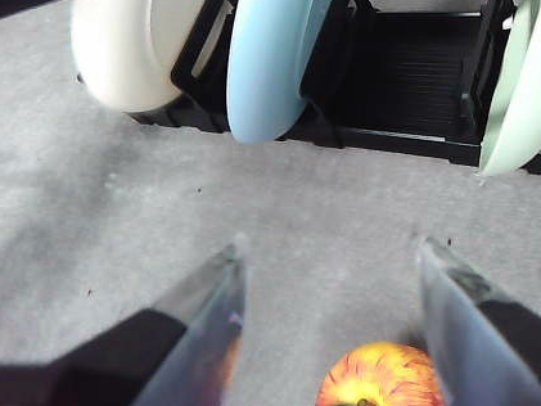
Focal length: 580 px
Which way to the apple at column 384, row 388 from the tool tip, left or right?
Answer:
Right.
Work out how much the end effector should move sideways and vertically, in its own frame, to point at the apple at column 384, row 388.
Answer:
Right: 2.4 centimetres, then down: 13.9 centimetres.
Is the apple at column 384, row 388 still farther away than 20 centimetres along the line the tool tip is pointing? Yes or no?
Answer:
No.
